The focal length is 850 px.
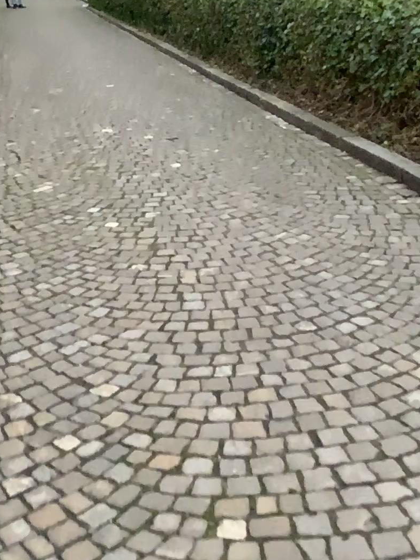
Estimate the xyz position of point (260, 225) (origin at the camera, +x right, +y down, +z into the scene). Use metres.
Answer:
(0.28, -0.30, 4.68)

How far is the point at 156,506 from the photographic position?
7.97 feet

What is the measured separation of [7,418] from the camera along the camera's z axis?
2.93 metres

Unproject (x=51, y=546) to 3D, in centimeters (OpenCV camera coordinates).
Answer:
(-41, 69, 229)

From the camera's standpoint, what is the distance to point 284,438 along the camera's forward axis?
107 inches

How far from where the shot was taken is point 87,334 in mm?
3525

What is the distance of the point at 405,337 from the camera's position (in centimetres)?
337

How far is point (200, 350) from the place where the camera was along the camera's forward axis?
132 inches

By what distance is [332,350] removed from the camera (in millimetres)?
3306

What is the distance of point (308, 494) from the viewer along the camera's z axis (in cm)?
245

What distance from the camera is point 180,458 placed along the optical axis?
8.70 feet

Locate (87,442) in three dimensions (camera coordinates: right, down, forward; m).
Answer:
(-0.38, 0.51, 2.76)
